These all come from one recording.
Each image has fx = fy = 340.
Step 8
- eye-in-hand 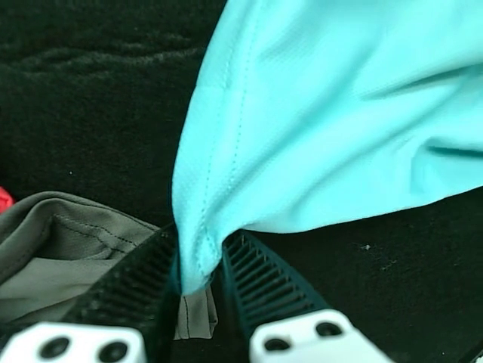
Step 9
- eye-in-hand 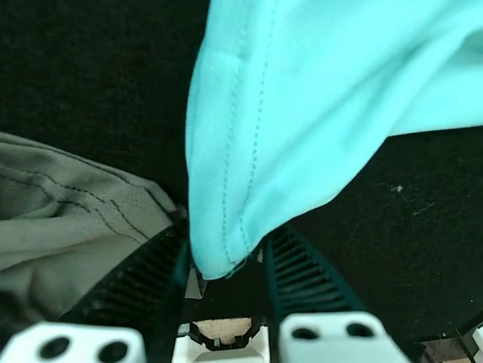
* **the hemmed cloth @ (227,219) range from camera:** 125 millimeters
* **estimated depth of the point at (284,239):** 114 millimeters
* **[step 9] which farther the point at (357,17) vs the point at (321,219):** the point at (321,219)
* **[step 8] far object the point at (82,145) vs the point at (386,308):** the point at (386,308)
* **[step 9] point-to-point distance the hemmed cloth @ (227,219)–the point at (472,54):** 105 millimeters
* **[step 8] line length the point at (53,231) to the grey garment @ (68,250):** 13 millimeters
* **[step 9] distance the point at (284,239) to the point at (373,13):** 77 millimeters
